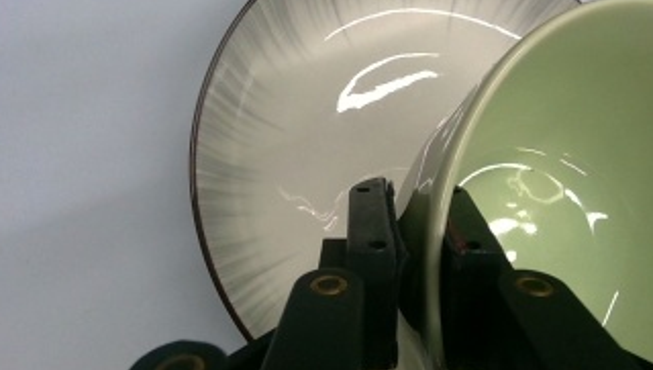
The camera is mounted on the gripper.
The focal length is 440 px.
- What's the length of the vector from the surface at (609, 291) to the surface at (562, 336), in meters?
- Approximately 0.148m.
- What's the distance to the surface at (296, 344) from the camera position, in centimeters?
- 6.0cm from the camera.
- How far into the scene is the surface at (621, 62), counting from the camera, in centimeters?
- I'd estimate 13.3cm.
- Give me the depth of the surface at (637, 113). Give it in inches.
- That's 6.1in.
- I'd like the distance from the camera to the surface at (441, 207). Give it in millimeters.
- 84mm from the camera.
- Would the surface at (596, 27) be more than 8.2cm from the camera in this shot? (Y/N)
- Y
